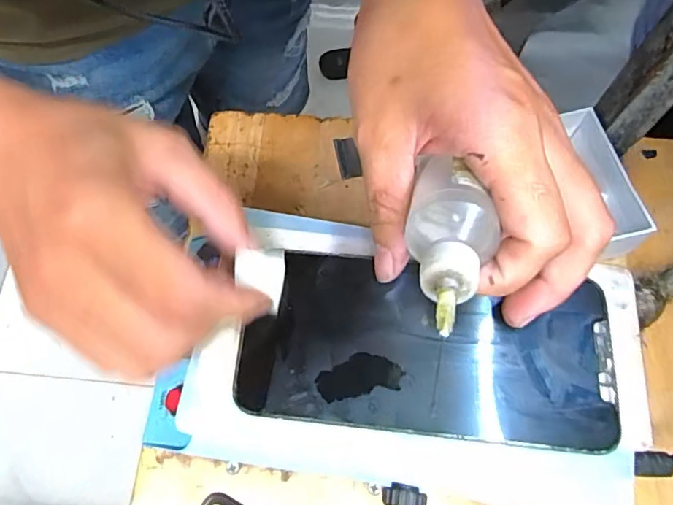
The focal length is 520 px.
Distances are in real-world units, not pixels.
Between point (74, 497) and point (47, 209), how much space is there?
95.7 centimetres

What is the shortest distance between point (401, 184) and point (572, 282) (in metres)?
0.077

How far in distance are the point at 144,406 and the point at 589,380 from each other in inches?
37.00

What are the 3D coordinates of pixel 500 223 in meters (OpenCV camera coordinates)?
(0.060, -0.011, 0.197)

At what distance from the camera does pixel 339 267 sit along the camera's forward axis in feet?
0.803

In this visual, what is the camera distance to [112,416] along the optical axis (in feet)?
3.252

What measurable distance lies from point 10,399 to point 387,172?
43.52 inches

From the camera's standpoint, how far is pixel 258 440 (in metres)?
0.262

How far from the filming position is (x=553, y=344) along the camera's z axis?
23.1 centimetres

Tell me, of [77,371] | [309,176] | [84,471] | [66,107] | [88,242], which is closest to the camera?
[88,242]

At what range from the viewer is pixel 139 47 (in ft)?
1.536

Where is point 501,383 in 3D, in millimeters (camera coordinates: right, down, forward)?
(69, 55, 226)

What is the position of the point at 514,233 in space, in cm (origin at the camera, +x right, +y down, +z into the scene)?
(6.4, -0.7, 19.5)

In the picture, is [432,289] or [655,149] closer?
[432,289]

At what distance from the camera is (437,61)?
203 mm

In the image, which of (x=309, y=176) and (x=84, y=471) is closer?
(x=309, y=176)

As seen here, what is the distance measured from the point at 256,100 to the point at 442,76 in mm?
521

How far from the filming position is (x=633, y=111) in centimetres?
36.2

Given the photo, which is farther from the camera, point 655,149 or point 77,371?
point 77,371

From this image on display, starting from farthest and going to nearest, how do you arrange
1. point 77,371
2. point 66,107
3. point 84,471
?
1. point 77,371
2. point 84,471
3. point 66,107

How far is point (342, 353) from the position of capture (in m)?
0.228

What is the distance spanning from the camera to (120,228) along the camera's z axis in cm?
17.8

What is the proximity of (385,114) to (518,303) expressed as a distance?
96 millimetres
